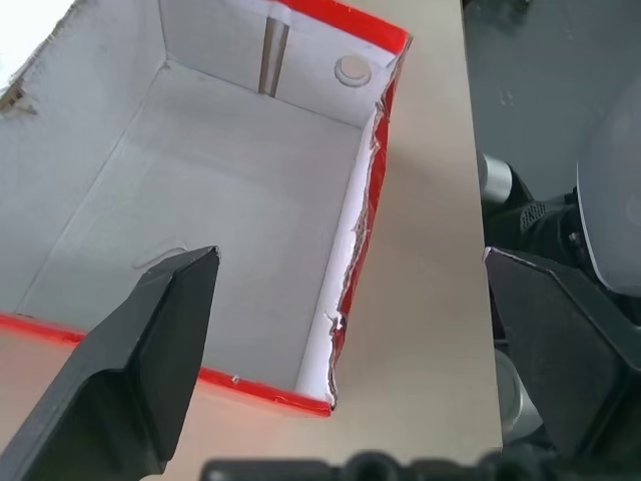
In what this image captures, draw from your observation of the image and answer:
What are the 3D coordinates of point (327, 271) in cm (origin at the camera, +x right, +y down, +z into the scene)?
(0.4, 1.6, 22.2)

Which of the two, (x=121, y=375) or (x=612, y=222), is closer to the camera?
(x=121, y=375)

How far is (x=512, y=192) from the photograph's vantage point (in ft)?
1.388

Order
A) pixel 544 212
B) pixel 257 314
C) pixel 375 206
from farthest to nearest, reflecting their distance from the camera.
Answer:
pixel 544 212 → pixel 257 314 → pixel 375 206

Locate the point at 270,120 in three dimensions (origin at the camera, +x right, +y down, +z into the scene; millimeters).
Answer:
(-33, -80, 259)

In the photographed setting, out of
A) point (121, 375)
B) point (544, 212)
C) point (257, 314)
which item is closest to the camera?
point (121, 375)

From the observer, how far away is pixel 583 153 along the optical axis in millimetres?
292

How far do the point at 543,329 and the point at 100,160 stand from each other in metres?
0.223

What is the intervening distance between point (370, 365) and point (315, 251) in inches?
2.75

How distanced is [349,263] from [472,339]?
11.9 cm

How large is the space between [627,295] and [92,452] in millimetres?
301

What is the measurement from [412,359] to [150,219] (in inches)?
6.40

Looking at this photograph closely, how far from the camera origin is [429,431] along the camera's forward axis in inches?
7.96

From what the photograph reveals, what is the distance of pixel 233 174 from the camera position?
239 millimetres

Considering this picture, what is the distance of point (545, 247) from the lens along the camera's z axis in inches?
12.93

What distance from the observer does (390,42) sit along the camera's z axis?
8.41 inches

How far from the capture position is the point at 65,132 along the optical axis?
0.180m

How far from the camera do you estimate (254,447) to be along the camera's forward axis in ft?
0.604

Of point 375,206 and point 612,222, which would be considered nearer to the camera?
point 375,206

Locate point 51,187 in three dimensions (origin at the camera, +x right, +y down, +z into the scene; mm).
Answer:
(-126, -25, 182)

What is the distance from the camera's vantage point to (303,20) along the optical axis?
21.7 cm

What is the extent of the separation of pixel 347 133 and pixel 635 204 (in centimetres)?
18.0

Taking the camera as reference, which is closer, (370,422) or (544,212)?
(370,422)
